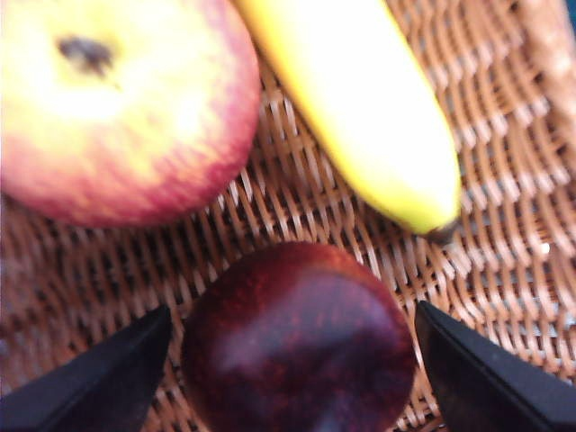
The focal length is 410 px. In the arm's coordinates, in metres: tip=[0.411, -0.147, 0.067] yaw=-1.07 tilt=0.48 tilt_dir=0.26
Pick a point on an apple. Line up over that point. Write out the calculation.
Apple: pixel (297, 346)
Spot straight below the gripper: (298, 314)
Offset right in the picture ~ -0.004 m
Offset up in the picture ~ -0.003 m
Picture right, in the arm's axes = (cos(yaw), sin(yaw)) = (cos(-1.07), sin(-1.07)) = (0.480, -0.877)
Picture up, in the arm's axes = (-sin(yaw), cos(yaw)) = (0.877, 0.480)
Move = offset right * picture right + offset up * picture up = -0.004 * (0.480, -0.877) + (-0.003) * (0.877, 0.480) = (-0.005, 0.002) m
New position = tip + move = (0.411, -0.147) + (-0.005, 0.002) = (0.406, -0.145) m
Distance to move = sqrt((-0.005)**2 + 0.002**2) = 0.005 m
Lined up before the move (within 0.02 m)? 0.005 < 0.02, so yes
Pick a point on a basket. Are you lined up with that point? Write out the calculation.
Basket: pixel (497, 58)
Spot straight below the gripper: (298, 314)
Offset right in the picture ~ 0.058 m
Offset up in the picture ~ 0.074 m
Picture right, in the arm's axes = (cos(yaw), sin(yaw)) = (cos(-1.07), sin(-1.07)) = (0.480, -0.877)
Picture up, in the arm's axes = (-sin(yaw), cos(yaw)) = (0.877, 0.480)
Move = offset right * picture right + offset up * picture up = 0.058 * (0.480, -0.877) + 0.074 * (0.877, 0.480) = (0.093, -0.015) m
New position = tip + move = (0.411, -0.147) + (0.093, -0.015) = (0.504, -0.162) m
Distance to move = sqrt(0.093**2 + (-0.015)**2) = 0.094 m
Lined up (within 0.02 m)? 0.094 >= 0.02, so no
